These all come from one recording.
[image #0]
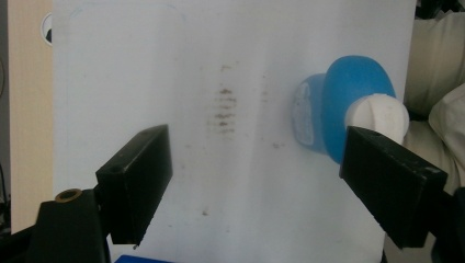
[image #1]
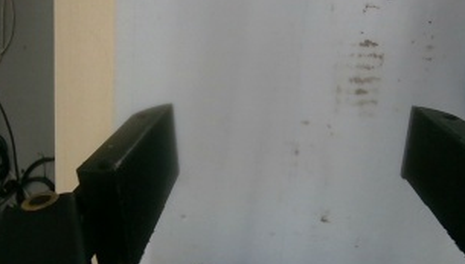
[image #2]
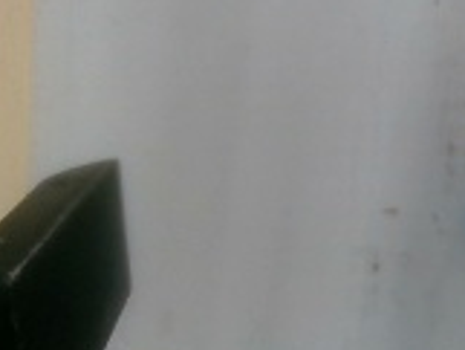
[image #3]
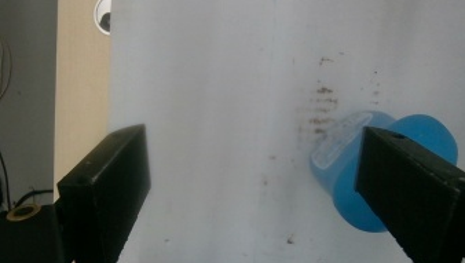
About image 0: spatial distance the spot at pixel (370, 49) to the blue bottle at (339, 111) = 20.9 centimeters.
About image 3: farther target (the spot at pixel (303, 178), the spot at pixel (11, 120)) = The spot at pixel (11, 120).
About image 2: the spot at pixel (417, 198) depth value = 32.6 centimeters.
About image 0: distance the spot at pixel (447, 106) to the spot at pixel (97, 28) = 56.4 centimeters.
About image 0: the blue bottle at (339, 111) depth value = 16.1 centimeters.
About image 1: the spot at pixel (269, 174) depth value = 34.6 centimeters.
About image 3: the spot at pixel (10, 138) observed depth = 117.2 centimeters.
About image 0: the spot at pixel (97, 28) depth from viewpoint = 34.4 centimeters.
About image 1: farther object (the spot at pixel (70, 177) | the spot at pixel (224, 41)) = The spot at pixel (70, 177).
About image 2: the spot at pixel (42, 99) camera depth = 38.0 centimeters.
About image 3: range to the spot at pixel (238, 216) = 36.3 centimeters.
